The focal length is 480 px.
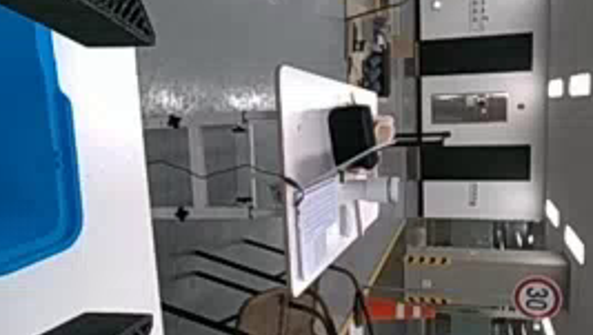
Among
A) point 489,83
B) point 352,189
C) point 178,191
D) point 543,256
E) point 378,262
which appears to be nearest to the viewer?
point 352,189

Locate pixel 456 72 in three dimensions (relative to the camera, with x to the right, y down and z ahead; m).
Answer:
(3.027, -1.801, 8.911)

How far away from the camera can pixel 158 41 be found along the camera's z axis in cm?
195.1

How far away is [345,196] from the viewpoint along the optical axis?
1718 millimetres

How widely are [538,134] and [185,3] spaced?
325.15 inches

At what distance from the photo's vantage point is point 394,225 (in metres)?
7.896

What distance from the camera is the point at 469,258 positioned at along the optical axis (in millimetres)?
7915

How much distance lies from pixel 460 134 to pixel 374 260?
4.045 meters

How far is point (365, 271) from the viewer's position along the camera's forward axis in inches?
231.21

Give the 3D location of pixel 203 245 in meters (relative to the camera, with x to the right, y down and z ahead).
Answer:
(-0.411, 0.349, 2.172)

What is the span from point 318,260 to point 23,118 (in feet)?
3.547

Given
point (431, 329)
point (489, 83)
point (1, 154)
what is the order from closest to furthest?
point (1, 154) → point (489, 83) → point (431, 329)

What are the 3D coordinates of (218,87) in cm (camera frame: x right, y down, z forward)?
(-37.6, -39.3, 240.9)

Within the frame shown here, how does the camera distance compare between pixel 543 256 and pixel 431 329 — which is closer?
pixel 543 256

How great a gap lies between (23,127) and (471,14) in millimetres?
9276

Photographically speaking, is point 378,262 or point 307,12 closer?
point 307,12

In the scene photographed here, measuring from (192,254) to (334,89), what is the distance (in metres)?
0.968

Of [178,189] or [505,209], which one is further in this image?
[505,209]

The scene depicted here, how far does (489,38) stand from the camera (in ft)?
28.092

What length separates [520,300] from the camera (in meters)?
4.590

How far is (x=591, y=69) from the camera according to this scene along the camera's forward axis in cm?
607.3

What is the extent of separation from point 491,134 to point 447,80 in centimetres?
133.3

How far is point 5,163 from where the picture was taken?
39.1 centimetres
